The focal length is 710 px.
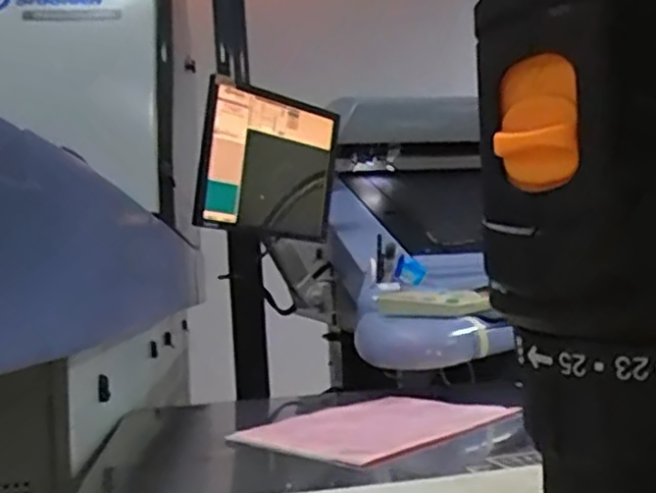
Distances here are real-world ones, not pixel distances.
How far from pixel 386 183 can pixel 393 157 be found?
3.58 inches

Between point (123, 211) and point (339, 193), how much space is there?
2.651 feet

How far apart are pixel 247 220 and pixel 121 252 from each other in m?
0.34

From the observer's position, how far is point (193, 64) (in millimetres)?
2115

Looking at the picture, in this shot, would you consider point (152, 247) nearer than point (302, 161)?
Yes

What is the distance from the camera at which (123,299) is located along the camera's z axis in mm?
1251

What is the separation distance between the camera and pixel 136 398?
141.0 centimetres

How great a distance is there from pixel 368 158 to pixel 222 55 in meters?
0.62

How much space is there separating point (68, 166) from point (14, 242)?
140 millimetres

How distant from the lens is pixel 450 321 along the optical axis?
1132 millimetres

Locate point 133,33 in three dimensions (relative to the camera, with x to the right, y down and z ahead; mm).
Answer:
(-301, -329, 1097)

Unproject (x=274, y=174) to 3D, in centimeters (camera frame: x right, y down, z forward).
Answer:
(-11.7, -15.6, 153.8)

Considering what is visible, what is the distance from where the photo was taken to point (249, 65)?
2.39 m

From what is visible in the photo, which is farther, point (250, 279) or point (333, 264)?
point (250, 279)

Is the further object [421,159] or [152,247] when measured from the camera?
[421,159]

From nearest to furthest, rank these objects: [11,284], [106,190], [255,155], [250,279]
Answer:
1. [11,284]
2. [106,190]
3. [255,155]
4. [250,279]

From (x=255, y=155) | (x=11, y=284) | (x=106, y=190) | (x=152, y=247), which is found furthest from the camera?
(x=255, y=155)

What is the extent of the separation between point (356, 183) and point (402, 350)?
103.9cm

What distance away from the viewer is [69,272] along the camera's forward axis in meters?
1.03

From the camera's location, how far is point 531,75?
13.5cm

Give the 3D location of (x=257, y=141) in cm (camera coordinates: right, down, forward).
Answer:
(-14.9, -22.1, 150.1)

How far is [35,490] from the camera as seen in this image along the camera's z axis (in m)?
0.76

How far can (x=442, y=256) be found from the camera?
1.50 metres
